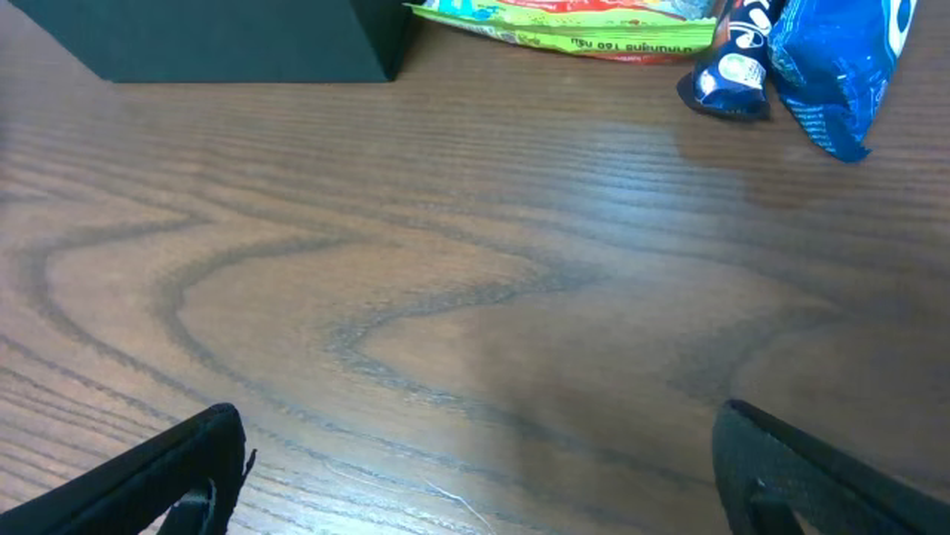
1. What is the two-direction offset between the gripper axis and the box near x=140, y=39? (Unit: metres)
0.186 metres left, 0.075 metres up
2. How much approach distance remains between the fingertips and the box near x=140, y=39? (Unit: metres)
0.220 metres
